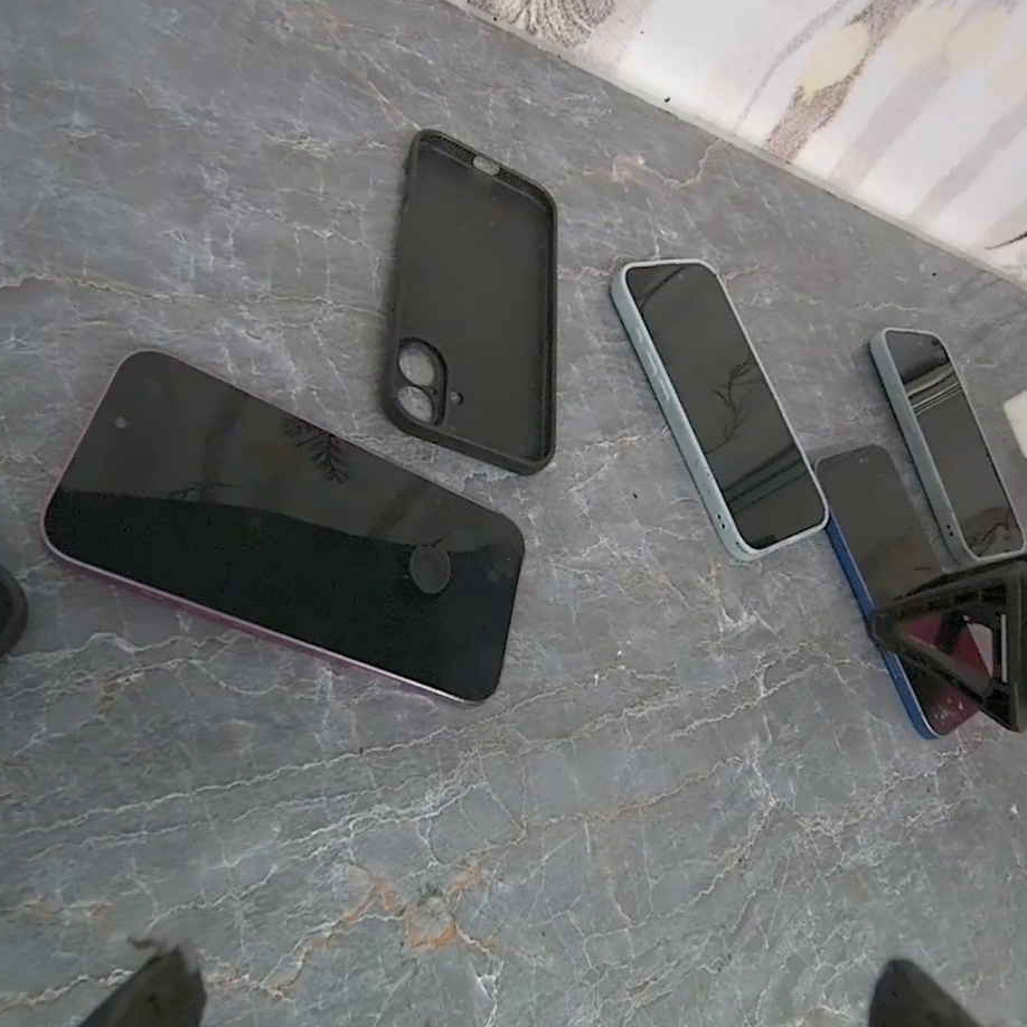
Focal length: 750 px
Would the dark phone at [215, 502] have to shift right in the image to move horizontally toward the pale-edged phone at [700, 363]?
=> yes
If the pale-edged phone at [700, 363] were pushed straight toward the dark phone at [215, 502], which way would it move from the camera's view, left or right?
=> left
